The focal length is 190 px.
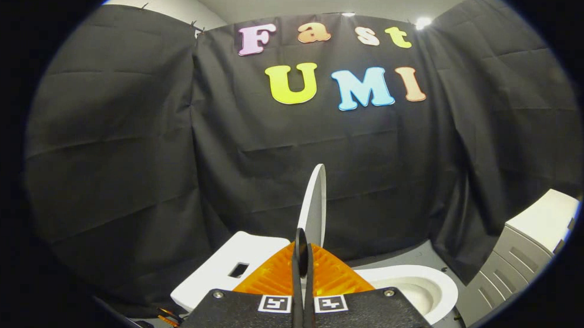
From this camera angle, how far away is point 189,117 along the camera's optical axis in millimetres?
1025

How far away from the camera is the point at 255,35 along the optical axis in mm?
1130

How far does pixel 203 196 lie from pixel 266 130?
59.1 cm

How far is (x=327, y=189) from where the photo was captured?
1132 mm

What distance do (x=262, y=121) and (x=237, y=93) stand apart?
0.273m

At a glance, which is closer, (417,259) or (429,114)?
(417,259)

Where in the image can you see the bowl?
[425, 292]

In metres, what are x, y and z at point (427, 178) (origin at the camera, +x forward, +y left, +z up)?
(1.091, -0.929, -0.111)

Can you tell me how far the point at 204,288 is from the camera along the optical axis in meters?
0.291

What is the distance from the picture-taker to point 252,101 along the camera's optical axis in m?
1.112

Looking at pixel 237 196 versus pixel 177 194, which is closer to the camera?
pixel 177 194

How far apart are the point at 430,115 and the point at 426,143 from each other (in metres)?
0.244

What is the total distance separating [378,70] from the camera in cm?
109.5

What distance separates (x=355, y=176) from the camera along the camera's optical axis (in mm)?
1121

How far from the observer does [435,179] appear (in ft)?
3.544

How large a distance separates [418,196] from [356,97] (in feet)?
2.878

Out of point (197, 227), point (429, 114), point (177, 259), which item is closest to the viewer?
point (177, 259)

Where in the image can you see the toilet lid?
(314, 204)

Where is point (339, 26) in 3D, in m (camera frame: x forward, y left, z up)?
(1.103, -0.340, 1.251)

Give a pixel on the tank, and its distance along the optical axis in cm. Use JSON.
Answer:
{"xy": [231, 269], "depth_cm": 38.5}
